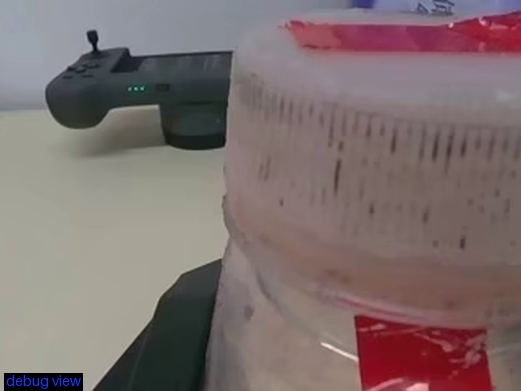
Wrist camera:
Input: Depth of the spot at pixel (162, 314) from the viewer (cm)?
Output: ~7.4 centimeters
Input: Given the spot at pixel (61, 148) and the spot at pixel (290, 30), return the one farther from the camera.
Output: the spot at pixel (61, 148)
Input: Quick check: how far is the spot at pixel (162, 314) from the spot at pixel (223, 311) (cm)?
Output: ~0.8 centimeters
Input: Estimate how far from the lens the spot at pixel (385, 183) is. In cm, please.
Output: ~5.5 centimeters
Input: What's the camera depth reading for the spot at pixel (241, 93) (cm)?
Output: ~6.2 centimeters
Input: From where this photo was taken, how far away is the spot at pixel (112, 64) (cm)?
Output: ~46.2 centimeters
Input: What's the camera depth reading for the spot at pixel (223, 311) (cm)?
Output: ~7.0 centimeters
